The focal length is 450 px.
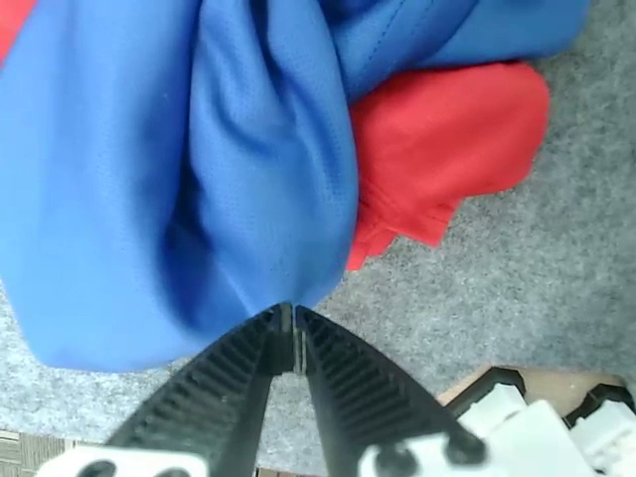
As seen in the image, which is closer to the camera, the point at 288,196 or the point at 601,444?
the point at 288,196

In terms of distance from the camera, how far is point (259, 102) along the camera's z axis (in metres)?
0.115

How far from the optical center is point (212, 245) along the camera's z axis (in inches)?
5.13

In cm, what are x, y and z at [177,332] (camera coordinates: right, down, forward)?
(-3.7, 2.5, 12.1)

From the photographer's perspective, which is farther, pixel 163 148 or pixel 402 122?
pixel 402 122

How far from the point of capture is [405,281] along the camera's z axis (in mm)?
200

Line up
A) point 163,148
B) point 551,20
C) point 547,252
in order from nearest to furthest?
point 163,148 → point 551,20 → point 547,252

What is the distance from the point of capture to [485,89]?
0.437 ft

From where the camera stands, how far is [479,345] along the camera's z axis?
209 millimetres

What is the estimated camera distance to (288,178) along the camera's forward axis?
123mm

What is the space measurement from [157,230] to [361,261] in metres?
0.093

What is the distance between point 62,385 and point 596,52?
27.7 cm

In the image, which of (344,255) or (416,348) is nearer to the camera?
(344,255)

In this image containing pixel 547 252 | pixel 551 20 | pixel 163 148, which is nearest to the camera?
pixel 163 148

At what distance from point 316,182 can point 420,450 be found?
0.075 m

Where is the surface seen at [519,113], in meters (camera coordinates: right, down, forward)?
(0.060, -0.037, 0.134)

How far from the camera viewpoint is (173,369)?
220 mm

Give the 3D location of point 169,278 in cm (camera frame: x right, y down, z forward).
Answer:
(-3.9, 1.0, 11.8)

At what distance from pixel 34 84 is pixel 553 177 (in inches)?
7.15

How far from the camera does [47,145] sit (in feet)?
0.394

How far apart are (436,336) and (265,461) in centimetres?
11.6

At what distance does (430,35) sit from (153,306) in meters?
0.106

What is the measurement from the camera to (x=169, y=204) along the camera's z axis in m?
0.117
